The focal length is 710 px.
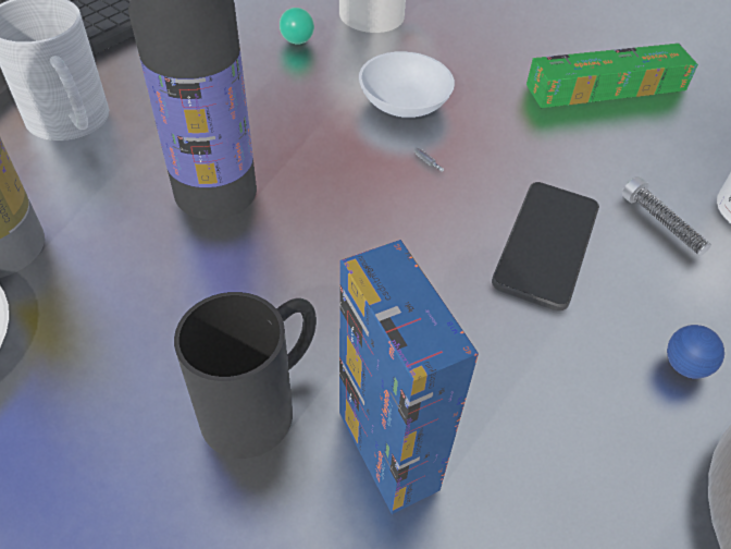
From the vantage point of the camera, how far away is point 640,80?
2.548 feet

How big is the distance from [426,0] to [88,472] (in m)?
0.693

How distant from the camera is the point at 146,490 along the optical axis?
0.489 m

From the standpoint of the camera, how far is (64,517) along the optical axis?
1.564ft

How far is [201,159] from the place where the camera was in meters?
0.595

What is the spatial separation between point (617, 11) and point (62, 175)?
2.314 ft

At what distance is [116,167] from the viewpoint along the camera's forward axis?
0.690 m

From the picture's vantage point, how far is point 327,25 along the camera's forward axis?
862mm

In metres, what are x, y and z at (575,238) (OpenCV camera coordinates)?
(0.194, -0.034, 0.640)

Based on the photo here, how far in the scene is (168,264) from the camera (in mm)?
616

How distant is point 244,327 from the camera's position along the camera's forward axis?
493 mm

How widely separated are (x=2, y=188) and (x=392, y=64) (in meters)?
0.416

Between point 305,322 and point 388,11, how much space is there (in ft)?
1.585

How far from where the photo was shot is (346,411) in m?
0.505

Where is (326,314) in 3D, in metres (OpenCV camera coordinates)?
(-0.032, 0.033, 0.587)

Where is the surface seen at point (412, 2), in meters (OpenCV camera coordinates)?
(0.061, -0.348, 0.904)

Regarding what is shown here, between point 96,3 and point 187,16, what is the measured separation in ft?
1.330
